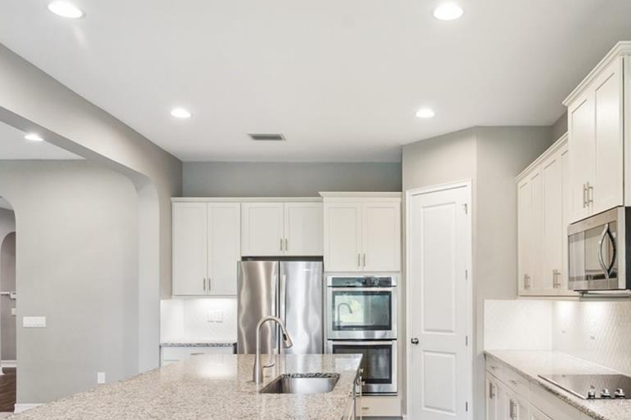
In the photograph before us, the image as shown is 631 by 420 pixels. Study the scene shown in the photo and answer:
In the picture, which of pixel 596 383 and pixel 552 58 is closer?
pixel 596 383

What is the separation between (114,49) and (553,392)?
3.17m

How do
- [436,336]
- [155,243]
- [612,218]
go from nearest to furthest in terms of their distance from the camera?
[612,218]
[436,336]
[155,243]

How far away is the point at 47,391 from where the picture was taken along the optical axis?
20.3ft

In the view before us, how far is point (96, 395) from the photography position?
2.64 metres

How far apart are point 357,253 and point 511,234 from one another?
1.56m

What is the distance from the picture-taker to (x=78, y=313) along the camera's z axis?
6.26 m

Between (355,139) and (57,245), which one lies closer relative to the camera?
(355,139)

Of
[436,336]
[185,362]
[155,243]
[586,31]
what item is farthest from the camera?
[155,243]

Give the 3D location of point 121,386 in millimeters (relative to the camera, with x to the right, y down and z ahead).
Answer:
(-986, 932, 2899)

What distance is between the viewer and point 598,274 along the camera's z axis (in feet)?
8.39

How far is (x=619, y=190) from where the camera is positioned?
2.45m

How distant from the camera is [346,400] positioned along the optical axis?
2.45 m

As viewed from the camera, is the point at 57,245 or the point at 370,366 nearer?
the point at 370,366

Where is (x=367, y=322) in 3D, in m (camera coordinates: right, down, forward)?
(0.54, 1.14, 5.37)

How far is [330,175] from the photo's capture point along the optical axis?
6259 millimetres

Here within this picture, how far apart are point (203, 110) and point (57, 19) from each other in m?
1.52

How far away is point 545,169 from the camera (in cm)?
387

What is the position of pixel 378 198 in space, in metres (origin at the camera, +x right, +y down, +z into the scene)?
(0.66, -0.08, 5.59)

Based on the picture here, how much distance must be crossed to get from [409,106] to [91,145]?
2476mm

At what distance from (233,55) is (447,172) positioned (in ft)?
7.63

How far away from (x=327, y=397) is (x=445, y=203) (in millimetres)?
2952

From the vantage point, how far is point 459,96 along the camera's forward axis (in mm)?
4174
